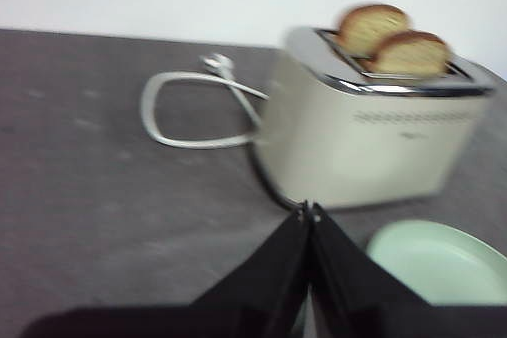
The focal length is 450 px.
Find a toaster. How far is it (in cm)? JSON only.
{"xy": [348, 136], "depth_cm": 45.8}
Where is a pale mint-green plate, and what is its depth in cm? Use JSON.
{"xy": [448, 266], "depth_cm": 50.9}
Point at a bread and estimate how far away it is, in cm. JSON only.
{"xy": [366, 25], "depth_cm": 52.1}
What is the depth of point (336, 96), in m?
0.433
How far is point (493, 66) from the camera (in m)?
1.316
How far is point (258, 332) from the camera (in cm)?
6.6
